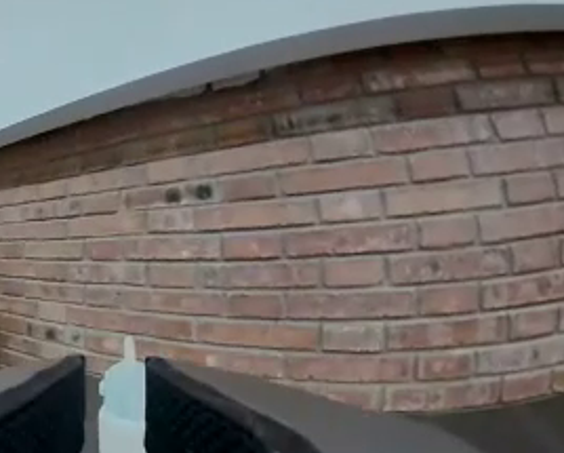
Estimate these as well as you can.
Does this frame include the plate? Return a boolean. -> False
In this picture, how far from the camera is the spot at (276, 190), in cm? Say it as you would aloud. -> Sixty-five centimetres
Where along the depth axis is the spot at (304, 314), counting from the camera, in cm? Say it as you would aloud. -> Sixty-three centimetres
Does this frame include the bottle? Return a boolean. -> True
